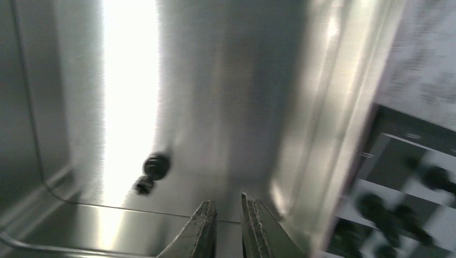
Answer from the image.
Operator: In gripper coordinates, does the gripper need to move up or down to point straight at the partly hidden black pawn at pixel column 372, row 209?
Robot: down
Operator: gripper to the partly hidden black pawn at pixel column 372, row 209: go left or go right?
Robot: right
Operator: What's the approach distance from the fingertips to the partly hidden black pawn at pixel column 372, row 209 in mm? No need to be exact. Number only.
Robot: 45
